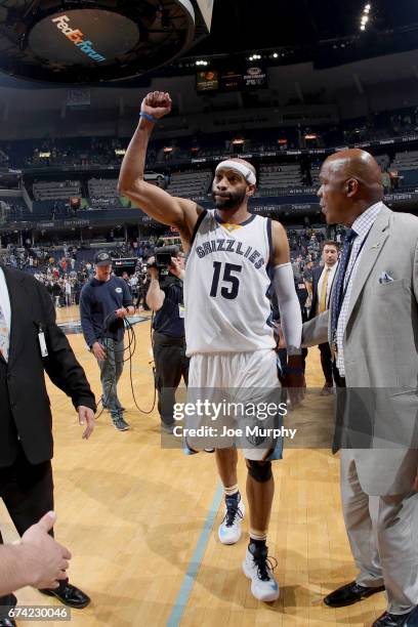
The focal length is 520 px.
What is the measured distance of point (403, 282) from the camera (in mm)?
2088

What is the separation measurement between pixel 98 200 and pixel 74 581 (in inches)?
1474

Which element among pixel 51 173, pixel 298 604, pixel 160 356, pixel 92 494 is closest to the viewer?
pixel 298 604

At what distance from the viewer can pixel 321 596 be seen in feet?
8.90

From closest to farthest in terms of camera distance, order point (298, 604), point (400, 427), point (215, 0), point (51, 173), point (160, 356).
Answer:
point (400, 427)
point (298, 604)
point (160, 356)
point (215, 0)
point (51, 173)

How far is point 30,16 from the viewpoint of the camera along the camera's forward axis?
5188mm

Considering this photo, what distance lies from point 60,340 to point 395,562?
1.88 metres

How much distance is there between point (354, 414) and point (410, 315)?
53 cm

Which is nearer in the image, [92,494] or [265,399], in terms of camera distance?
[265,399]

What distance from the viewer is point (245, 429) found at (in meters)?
2.80

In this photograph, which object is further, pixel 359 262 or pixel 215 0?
pixel 215 0

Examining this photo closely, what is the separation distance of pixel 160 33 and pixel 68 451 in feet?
15.0

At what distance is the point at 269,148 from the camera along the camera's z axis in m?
39.0

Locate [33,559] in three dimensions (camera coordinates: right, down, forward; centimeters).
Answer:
(-41, 58, 122)

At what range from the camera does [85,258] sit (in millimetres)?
32688

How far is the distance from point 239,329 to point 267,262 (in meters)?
0.40

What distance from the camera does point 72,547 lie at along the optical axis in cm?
329

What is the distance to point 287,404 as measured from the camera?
2912 mm

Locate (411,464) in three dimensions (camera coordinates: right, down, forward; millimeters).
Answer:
(844, 630, 2160)

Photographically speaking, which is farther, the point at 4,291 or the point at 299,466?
the point at 299,466

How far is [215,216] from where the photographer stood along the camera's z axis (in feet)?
9.68

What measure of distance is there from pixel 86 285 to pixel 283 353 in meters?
2.90

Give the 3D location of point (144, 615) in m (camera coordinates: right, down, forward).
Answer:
(-0.32, 1.52, 2.61)
